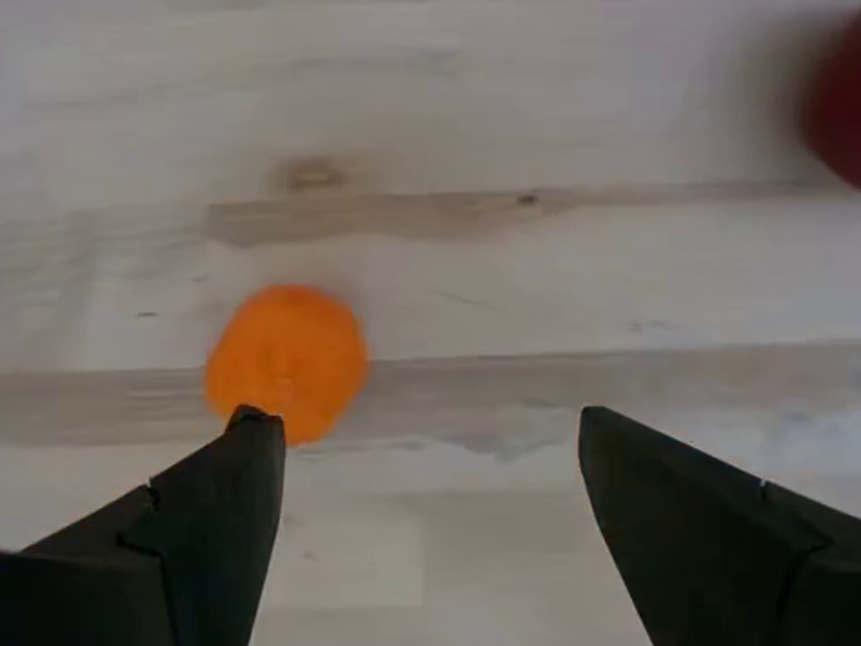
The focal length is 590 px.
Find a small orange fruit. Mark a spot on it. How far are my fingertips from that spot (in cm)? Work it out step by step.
Where the fingertips would meet: at (429, 428), depth: about 11.0 cm
Small orange fruit: at (287, 358), depth: about 15.4 cm
Ahead = object depth - fingertip depth = 15.4 - 11.0 = 4.4 cm
Right of the fingertips: about -3.3 cm
Down from the fingertips: about -1.1 cm
Distance = sqrt(ahead^2 + right^2 + down^2) = sqrt(4.4^2 + (-3.3)^2 + (-1.1)^2) = 5.6 cm
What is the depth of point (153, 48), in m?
0.154
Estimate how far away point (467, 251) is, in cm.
16.9
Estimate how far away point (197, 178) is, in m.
0.166
